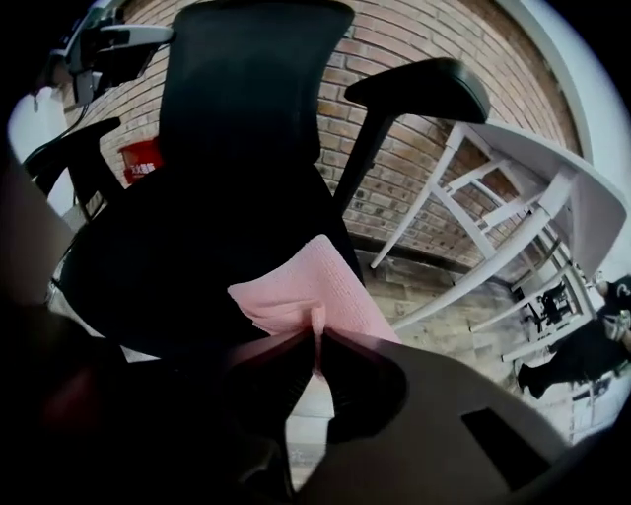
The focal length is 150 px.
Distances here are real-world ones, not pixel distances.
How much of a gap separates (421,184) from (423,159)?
0.128 m

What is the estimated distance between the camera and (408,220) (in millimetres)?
595

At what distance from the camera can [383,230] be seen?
840mm

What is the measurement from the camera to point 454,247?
0.859m

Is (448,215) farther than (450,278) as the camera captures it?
No

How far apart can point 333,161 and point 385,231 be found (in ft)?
1.658

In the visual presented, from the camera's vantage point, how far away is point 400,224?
632 millimetres

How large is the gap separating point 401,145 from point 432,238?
0.630 m

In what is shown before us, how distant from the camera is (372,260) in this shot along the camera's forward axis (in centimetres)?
91.0

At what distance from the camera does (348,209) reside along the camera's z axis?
76.2cm

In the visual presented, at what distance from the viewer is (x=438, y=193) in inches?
16.43

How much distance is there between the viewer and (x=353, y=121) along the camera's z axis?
1.505 feet

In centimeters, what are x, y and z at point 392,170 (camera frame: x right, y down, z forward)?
(33.7, -36.3, 58.1)

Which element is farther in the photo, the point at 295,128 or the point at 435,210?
the point at 435,210

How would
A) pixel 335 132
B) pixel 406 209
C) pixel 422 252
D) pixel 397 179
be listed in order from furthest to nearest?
pixel 422 252 → pixel 406 209 → pixel 397 179 → pixel 335 132

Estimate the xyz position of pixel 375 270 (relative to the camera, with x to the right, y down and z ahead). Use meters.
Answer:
(0.351, 0.121, 0.873)

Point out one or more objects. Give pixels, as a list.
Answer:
- seat (187, 256)
- cloth (311, 281)

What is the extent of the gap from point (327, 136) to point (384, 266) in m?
0.779
